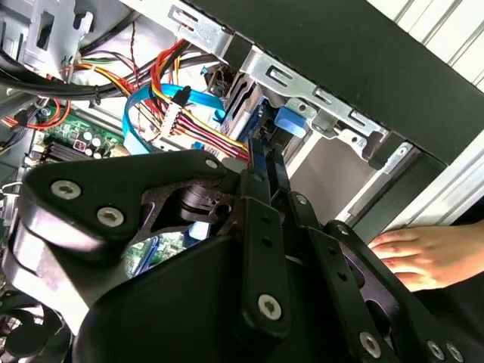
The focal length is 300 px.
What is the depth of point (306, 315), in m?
0.076
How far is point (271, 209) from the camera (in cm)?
10.0
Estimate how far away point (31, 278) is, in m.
0.075
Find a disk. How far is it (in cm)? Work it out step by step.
Pixel: (291, 122)
Edges: (276, 114), (307, 130)
Size in pixels = √((307 − 276)² + (130 − 114)²) = 35 px
True size ≈ 1.8 cm
Depth = focal length × true size ÷ size in pixels = 300 × 1.8 ÷ 35 = 15.4 cm
